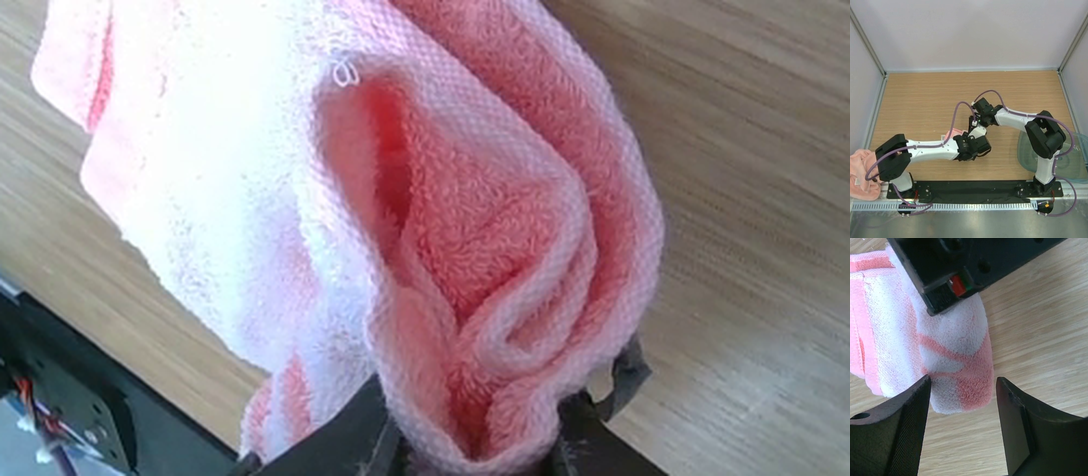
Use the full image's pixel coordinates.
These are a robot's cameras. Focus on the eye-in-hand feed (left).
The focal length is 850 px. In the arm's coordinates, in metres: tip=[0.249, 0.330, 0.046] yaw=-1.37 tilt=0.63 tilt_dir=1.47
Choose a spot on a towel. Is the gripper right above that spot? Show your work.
Towel: at (333, 135)
Spot straight below the gripper: (567, 267)
Offset right in the picture ~ -0.022 m
Offset up in the picture ~ 0.042 m
Picture right, in the arm's axes = (cos(yaw), sin(yaw)) = (cos(-1.37), sin(-1.37)) = (0.199, -0.980)
Picture up, in the arm's axes = (-sin(yaw), cos(yaw)) = (0.980, 0.199)
Move = offset right * picture right + offset up * picture up = -0.022 * (0.199, -0.980) + 0.042 * (0.980, 0.199) = (0.037, 0.030) m
Target = tip + move = (0.249, 0.330) + (0.037, 0.030) = (0.286, 0.360) m
Length of the move = sqrt(0.037**2 + 0.030**2) = 0.048 m
Lined up (within 0.02 m)? 0.048 >= 0.02, so no
